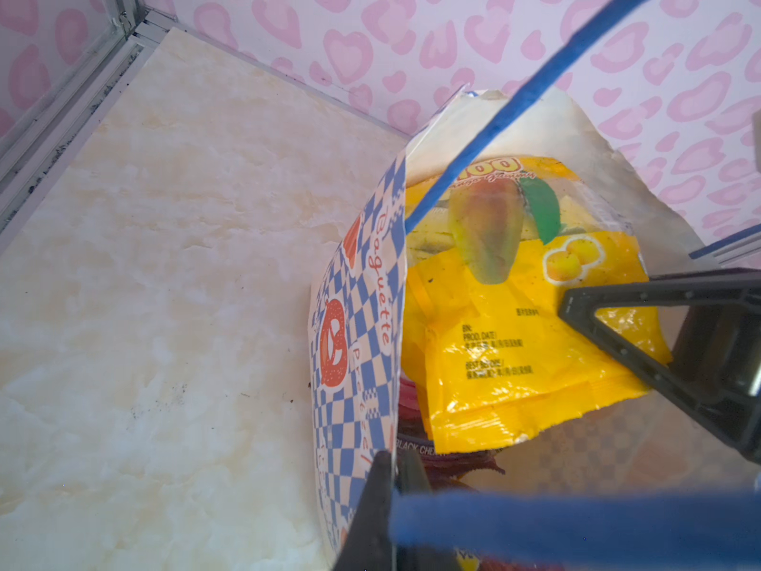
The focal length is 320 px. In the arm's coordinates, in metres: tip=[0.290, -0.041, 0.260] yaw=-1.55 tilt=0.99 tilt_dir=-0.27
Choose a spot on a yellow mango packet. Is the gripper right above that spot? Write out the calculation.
Yellow mango packet: at (492, 356)
Going straight down, the gripper lands at: (392, 469)
Offset right in the image ~ 0.063 m
Offset up in the image ~ 0.044 m
Image right, in the arm's axes = (cos(yaw), sin(yaw)) = (cos(-1.55), sin(-1.55)) = (0.021, -1.000)
Image up, in the arm's axes = (-sin(yaw), cos(yaw)) = (1.000, 0.021)
Move = offset right * image right + offset up * image up = 0.063 * (0.021, -1.000) + 0.044 * (1.000, 0.021) = (0.045, -0.062) m
Goal = tip + move = (0.290, -0.041) + (0.045, -0.062) = (0.335, -0.103) m
Length of the move = sqrt(0.045**2 + (-0.062)**2) = 0.077 m
Lined up (within 0.02 m)? 0.077 >= 0.02, so no
